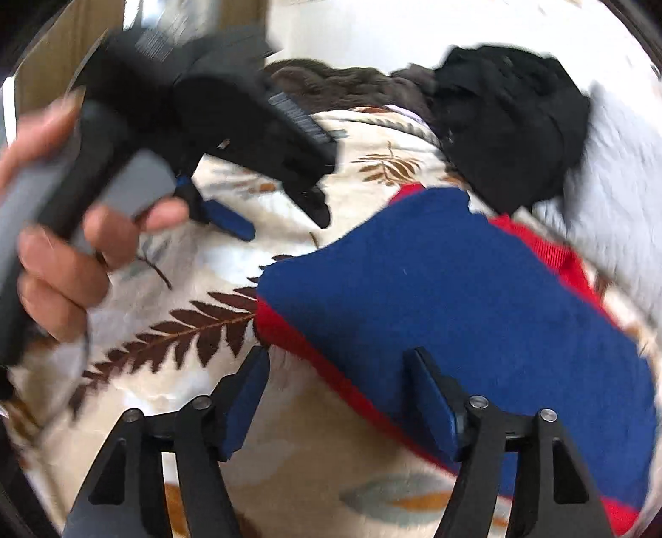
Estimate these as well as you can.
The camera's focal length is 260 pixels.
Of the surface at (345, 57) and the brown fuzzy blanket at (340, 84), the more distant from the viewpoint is the surface at (345, 57).
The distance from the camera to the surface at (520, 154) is 28.5 cm.
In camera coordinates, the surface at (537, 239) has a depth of 25.1 cm.
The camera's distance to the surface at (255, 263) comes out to 19.7 cm.
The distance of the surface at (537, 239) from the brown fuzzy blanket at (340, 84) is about 54.5 cm.
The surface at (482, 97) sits 34.0 cm from the camera.
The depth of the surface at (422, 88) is 47.7 cm.
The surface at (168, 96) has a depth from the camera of 6.6 cm.
